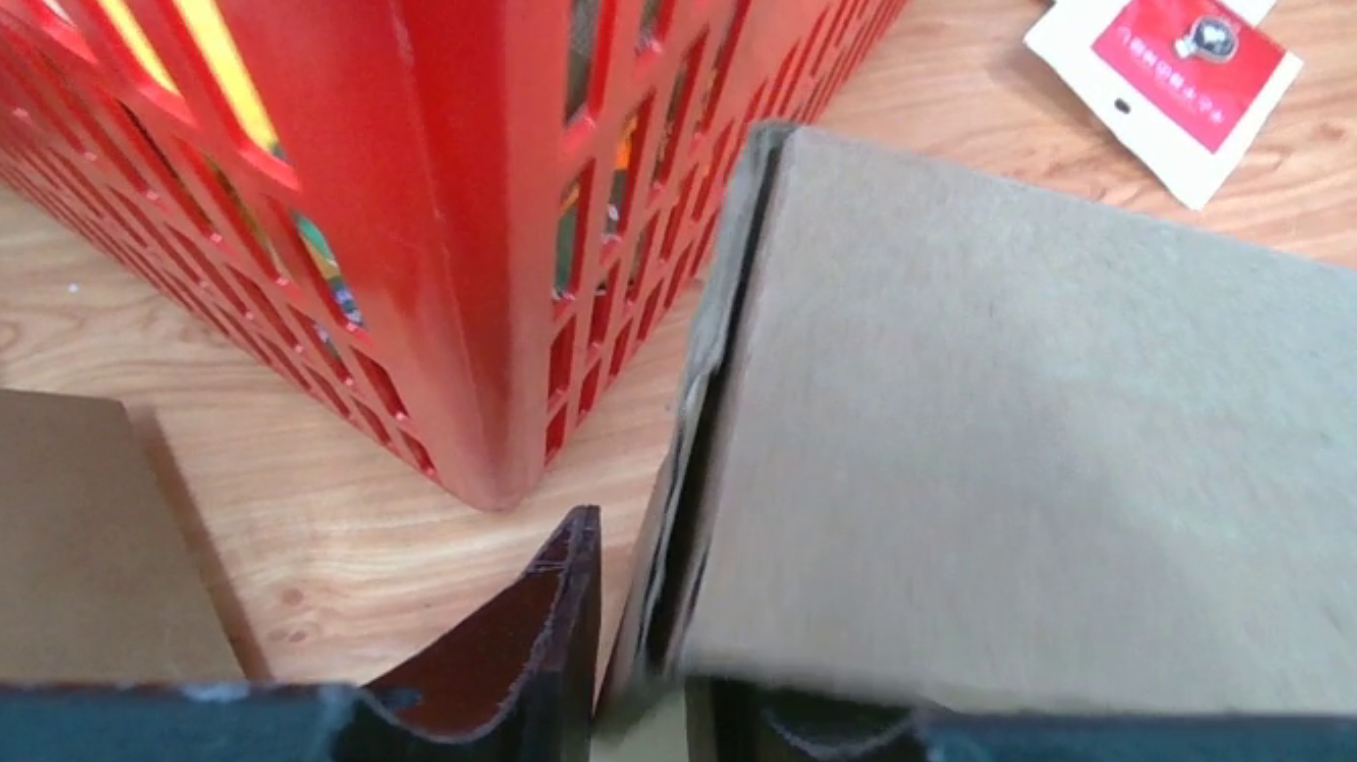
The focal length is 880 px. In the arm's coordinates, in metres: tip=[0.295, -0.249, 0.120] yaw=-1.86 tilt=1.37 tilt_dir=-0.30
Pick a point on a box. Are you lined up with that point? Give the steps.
Box: pixel (1080, 475)
Spot straight below the gripper: (641, 526)
Offset right in the image ≈ 0.032 m
Offset up in the image ≈ -0.023 m (as if seen from straight overhead; perspective puts the point's pixel above the landing spot)
Image right, in the arm's axes = (cos(yaw), sin(yaw)) = (cos(-1.86), sin(-1.86)) = (-0.285, -0.958)
Image up, in the arm's axes = (-sin(yaw), cos(yaw)) = (0.958, -0.285)
Move = offset right × image right + offset up × image up = 0.032 × (-0.285, -0.958) + (-0.023) × (0.958, -0.285) = (-0.031, -0.024) m
Goal = tip + move = (0.295, -0.249) + (-0.031, -0.024) = (0.264, -0.273) m
Distance to move = √((-0.031)² + (-0.024)²) = 0.039 m
Lined up (within 0.02 m)? 0.039 ≥ 0.02, so no
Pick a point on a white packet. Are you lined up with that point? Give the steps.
White packet: pixel (1176, 70)
Spot straight below the gripper: (641, 526)
Offset right in the image ≈ 0.220 m
Offset up in the image ≈ 0.236 m
Image right, in the arm's axes = (cos(yaw), sin(yaw)) = (cos(-1.86), sin(-1.86)) = (-0.285, -0.958)
Image up, in the arm's axes = (-sin(yaw), cos(yaw)) = (0.958, -0.285)
Move = offset right × image right + offset up × image up = 0.220 × (-0.285, -0.958) + 0.236 × (0.958, -0.285) = (0.163, -0.278) m
Goal = tip + move = (0.295, -0.249) + (0.163, -0.278) = (0.458, -0.527) m
Distance to move = √(0.163² + (-0.278)²) = 0.322 m
Lined up (within 0.02 m)? 0.322 ≥ 0.02, so no
